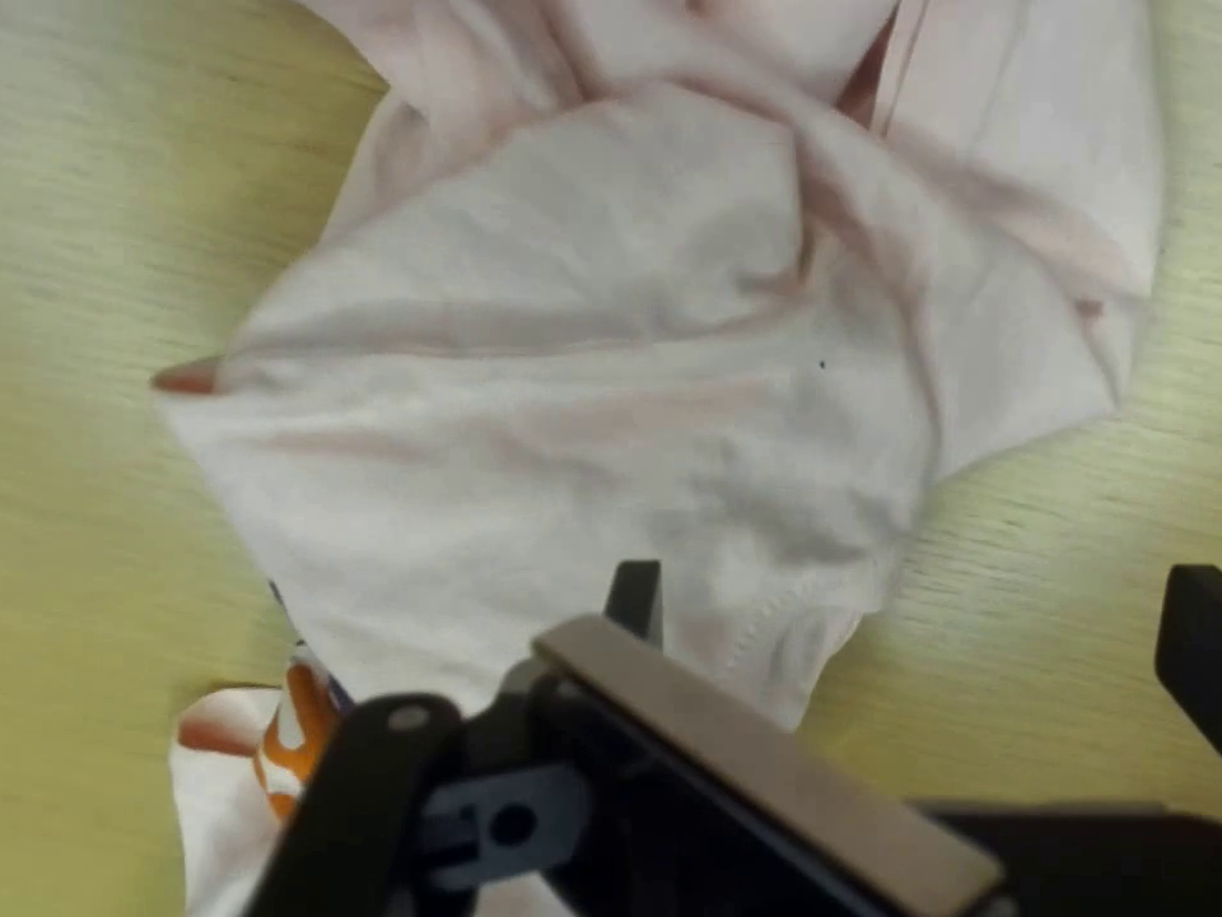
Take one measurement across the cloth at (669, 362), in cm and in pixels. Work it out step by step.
Actual span ≈ 21.5 cm
Endpoints: (197, 362), (1130, 362)
Span in the image = 1130 - 197 = 933 px
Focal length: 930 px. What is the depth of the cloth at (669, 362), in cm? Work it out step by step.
Depth = focal length · actual span / span in the image = 930 · 21.5 / 933 = 21.4 cm
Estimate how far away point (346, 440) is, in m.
0.197
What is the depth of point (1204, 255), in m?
0.210
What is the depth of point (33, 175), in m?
0.211
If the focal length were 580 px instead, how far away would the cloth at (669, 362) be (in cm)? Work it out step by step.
Depth = focal length · actual span / span in the image = 580 · 21.5 / 933 = 13.4 cm
